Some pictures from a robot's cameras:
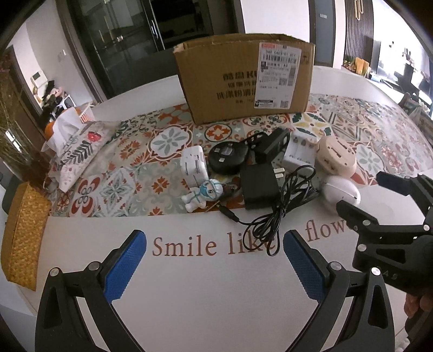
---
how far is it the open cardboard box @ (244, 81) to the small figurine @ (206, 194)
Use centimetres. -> About 19.6 centimetres.
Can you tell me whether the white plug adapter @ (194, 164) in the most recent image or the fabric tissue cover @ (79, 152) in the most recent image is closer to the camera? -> The white plug adapter.
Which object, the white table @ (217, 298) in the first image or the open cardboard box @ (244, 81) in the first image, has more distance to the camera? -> The open cardboard box.
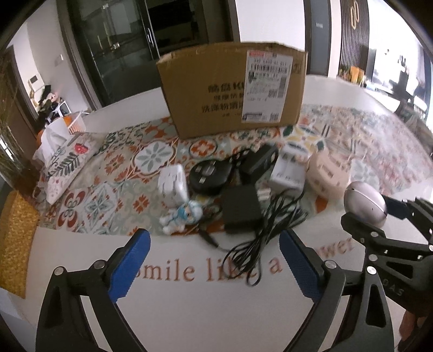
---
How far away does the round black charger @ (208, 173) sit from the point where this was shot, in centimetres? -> About 21.0 centimetres.
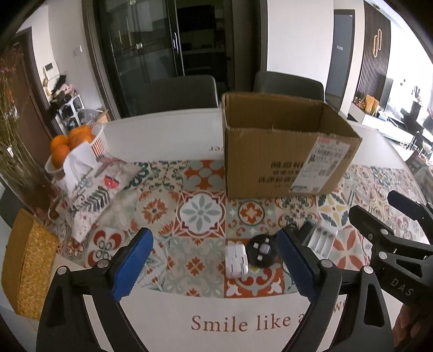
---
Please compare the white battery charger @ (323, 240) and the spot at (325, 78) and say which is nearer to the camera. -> The white battery charger @ (323, 240).
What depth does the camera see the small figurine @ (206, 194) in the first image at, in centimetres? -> About 19.7 centimetres.
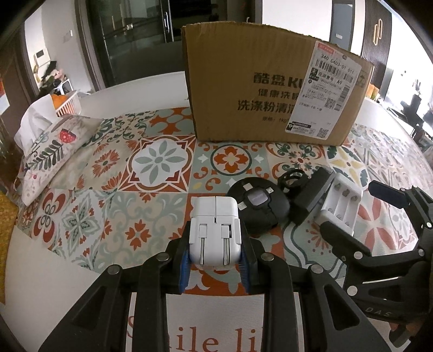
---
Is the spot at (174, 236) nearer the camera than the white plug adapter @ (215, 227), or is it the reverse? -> The white plug adapter @ (215, 227).
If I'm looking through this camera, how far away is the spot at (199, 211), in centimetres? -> About 10.0 centimetres.
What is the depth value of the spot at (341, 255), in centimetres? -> About 9.1 centimetres.
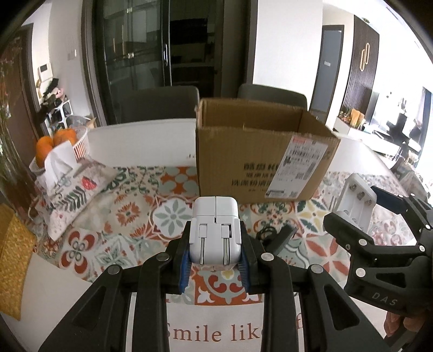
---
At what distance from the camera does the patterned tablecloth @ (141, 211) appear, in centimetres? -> About 29.8 centimetres.
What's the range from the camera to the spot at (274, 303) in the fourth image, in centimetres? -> About 4.7 centimetres.
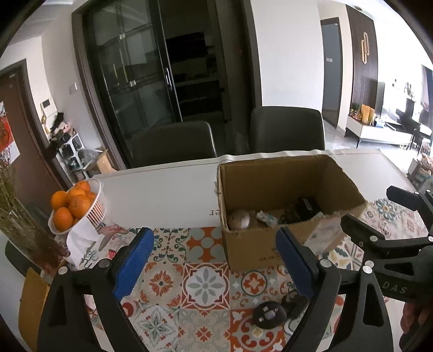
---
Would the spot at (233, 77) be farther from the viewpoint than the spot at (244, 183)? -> Yes.
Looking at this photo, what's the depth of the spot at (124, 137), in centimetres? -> About 154.3 centimetres.
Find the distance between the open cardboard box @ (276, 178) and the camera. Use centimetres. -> About 32.7 centimetres.
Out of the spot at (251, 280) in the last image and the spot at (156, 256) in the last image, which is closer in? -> The spot at (251, 280) in the last image.
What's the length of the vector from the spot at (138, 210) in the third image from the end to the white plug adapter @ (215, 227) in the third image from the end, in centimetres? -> About 11.1 centimetres.
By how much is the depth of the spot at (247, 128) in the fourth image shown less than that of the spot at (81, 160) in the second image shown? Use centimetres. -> 9.6 centimetres.
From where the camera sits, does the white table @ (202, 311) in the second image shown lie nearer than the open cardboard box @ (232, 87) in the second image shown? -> Yes.
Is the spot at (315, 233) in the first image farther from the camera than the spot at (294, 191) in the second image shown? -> No.
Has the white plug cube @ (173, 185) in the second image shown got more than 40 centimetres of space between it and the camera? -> No.
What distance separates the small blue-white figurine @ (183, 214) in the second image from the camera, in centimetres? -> About 18.1 centimetres.
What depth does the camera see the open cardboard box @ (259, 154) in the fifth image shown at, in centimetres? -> About 23.4 centimetres.
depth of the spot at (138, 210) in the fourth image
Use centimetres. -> About 16.6 centimetres.
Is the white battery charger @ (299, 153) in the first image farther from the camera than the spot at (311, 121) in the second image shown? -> No.
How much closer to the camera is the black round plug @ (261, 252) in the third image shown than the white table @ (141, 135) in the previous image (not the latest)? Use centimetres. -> 29.4 centimetres.
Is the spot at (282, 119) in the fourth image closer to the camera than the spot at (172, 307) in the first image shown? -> No.
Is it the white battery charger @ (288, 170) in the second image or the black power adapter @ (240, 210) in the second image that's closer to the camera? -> The black power adapter.
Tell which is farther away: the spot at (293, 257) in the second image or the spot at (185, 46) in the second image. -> The spot at (185, 46) in the second image.
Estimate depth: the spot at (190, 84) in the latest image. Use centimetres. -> About 199.7 centimetres.
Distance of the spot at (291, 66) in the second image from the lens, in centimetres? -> About 19.2 centimetres.
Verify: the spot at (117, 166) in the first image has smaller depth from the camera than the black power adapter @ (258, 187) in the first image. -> No.
